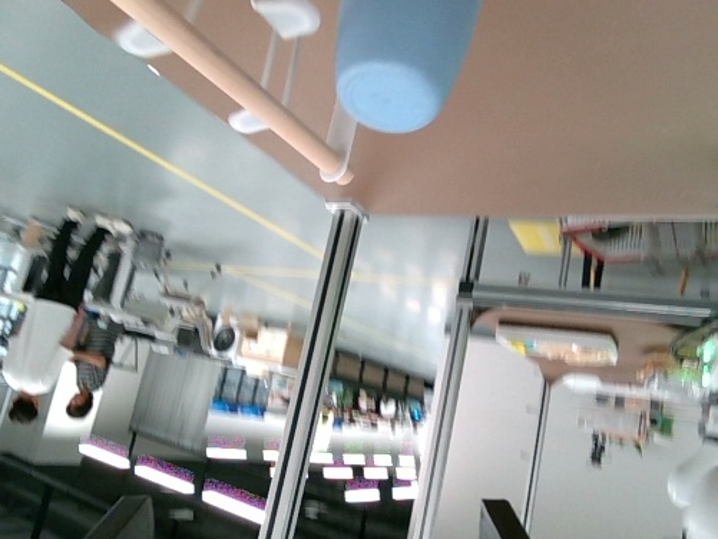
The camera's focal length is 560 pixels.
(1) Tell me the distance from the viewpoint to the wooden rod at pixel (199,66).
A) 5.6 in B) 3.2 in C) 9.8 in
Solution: C)
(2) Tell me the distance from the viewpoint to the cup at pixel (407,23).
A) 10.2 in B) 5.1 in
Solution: A)
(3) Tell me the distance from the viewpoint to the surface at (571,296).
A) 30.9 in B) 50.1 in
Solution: B)
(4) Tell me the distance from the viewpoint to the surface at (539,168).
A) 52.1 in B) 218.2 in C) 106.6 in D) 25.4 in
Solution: D)
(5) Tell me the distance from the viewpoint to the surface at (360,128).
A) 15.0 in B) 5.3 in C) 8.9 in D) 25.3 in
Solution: D)
